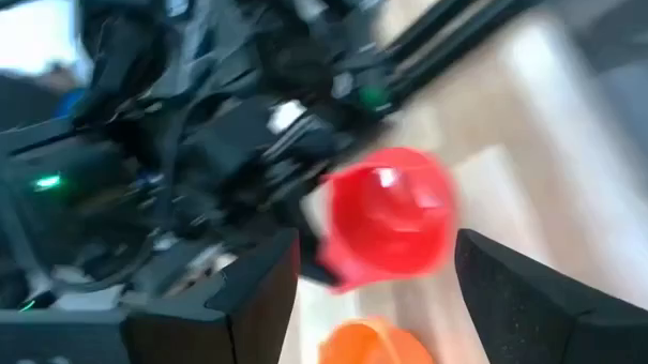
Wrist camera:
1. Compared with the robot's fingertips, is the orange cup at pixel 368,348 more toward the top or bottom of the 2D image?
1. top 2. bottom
2. bottom
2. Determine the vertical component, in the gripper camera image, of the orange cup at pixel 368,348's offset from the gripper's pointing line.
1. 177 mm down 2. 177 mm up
1. 177 mm down
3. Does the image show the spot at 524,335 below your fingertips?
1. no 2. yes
2. yes
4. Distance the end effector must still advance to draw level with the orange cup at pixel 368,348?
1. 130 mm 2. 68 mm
1. 130 mm
